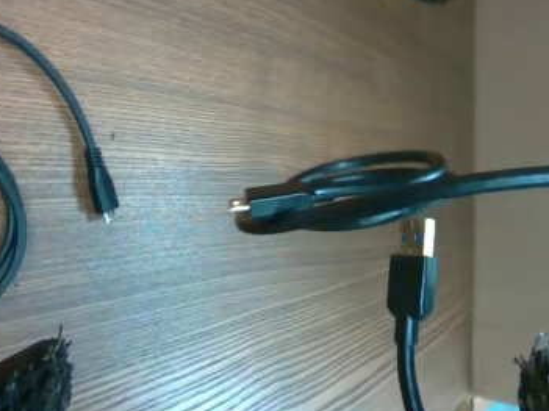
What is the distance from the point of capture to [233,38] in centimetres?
39.6

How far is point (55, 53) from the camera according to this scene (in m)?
0.288

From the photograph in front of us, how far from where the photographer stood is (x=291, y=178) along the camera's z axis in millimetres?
459

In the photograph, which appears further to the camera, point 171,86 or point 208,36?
point 208,36

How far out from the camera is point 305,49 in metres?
0.469

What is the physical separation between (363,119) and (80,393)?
38.8 cm

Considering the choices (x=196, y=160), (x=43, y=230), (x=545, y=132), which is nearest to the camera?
(x=43, y=230)

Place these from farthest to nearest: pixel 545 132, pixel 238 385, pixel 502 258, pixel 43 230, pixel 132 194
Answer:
pixel 502 258
pixel 545 132
pixel 238 385
pixel 132 194
pixel 43 230

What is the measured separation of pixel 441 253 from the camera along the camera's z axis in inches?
29.76

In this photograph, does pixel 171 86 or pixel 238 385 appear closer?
pixel 171 86

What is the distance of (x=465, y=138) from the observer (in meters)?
0.817

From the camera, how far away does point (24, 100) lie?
0.276m

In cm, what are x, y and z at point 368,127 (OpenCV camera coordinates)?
(10.7, -8.9, 56.8)

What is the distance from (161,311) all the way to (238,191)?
11.1cm

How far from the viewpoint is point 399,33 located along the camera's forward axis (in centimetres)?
61.9

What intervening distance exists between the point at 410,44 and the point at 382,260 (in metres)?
0.282

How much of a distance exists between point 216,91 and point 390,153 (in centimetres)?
27.9

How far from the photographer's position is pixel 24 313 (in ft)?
0.925

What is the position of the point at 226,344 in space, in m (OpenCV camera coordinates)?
(-0.037, 0.109, 0.404)

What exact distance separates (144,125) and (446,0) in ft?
1.896

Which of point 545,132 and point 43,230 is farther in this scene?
point 545,132

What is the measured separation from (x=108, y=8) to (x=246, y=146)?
0.481 ft

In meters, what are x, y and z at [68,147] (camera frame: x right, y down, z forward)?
(-0.118, -0.033, 0.296)
